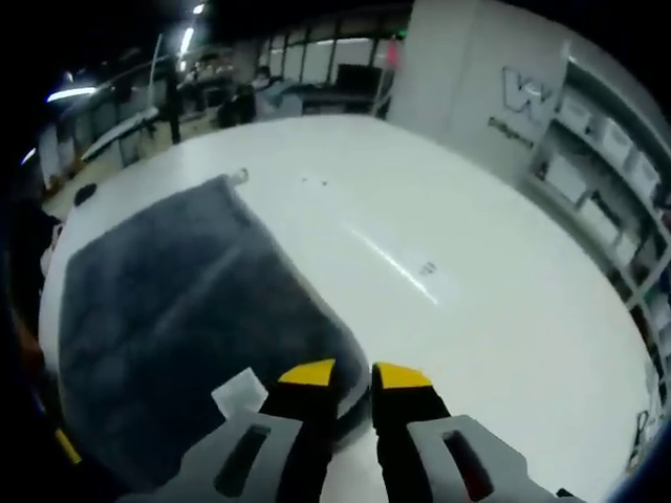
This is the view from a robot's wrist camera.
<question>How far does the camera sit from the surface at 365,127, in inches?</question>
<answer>26 inches or so.</answer>
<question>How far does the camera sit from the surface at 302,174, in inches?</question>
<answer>13 inches or so.</answer>
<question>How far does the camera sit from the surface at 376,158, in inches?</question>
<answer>17 inches or so.</answer>
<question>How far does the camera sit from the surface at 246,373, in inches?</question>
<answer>5 inches or so.</answer>
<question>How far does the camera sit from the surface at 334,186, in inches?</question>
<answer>13 inches or so.</answer>
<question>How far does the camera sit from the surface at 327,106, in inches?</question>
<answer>73 inches or so.</answer>
